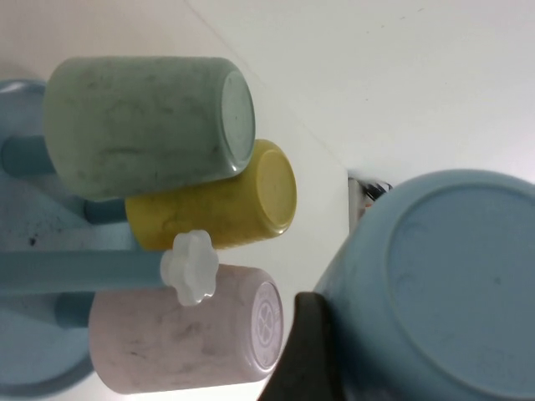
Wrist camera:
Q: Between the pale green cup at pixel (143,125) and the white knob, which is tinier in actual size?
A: the white knob
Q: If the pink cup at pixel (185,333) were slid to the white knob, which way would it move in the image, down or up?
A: up
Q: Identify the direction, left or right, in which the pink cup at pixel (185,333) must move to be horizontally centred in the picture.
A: right
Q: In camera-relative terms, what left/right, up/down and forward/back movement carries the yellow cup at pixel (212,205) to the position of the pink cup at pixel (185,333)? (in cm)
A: left 1.1cm, down 6.4cm and back 2.3cm
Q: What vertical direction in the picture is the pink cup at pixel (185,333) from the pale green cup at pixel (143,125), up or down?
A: down
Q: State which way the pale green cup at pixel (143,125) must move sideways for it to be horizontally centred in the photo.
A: right
